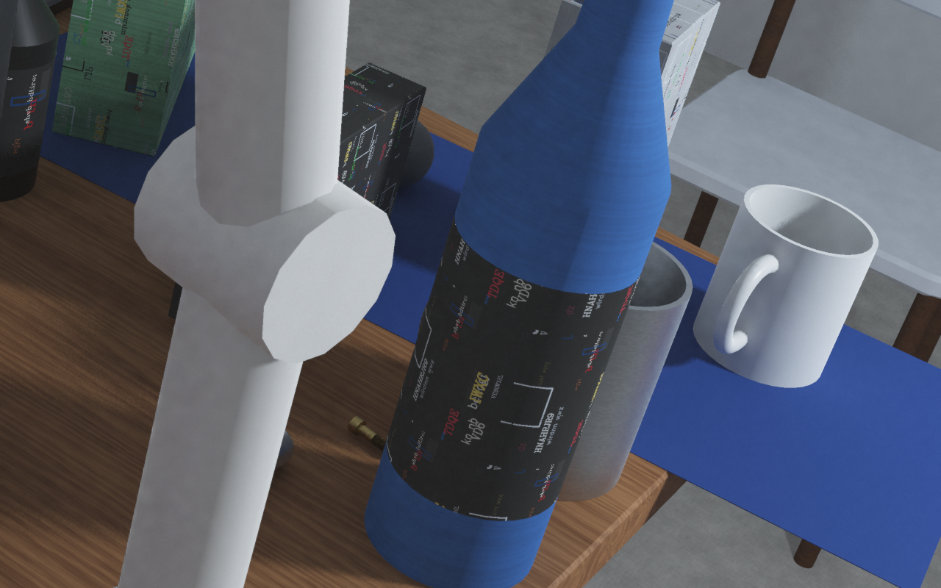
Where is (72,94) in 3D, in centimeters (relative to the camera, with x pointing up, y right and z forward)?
(11.0, -21.9, 93.4)

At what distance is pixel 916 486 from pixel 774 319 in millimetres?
112

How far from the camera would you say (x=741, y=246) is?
0.904m

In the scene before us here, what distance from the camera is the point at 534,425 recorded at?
66.2cm

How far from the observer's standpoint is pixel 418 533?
69.4 centimetres

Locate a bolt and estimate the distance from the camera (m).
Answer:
[365, 432], 0.774 m

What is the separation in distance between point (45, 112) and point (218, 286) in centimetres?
42.0

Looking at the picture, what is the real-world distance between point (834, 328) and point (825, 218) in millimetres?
68

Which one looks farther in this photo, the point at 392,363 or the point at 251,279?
the point at 392,363

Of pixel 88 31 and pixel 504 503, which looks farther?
pixel 88 31

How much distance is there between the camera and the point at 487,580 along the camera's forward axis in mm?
703

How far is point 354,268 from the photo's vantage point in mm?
497

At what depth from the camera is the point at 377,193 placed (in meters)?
0.916

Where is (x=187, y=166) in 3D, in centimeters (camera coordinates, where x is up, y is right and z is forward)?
(3.7, -8.2, 49.2)

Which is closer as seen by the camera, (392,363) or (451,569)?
(451,569)

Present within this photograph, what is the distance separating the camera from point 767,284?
0.895 metres

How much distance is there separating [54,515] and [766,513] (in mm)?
337

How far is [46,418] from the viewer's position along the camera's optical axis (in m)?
0.729
